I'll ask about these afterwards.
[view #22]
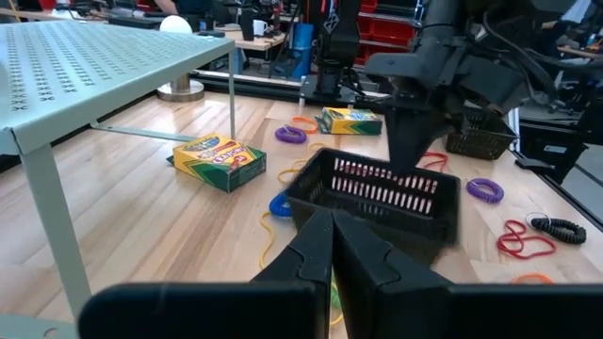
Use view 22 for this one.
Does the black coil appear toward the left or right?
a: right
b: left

a: right

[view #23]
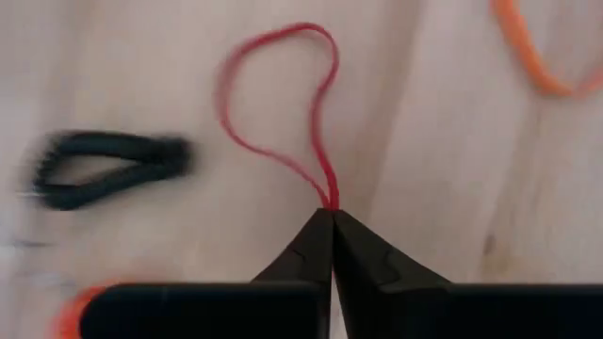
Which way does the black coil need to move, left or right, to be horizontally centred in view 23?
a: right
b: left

a: right

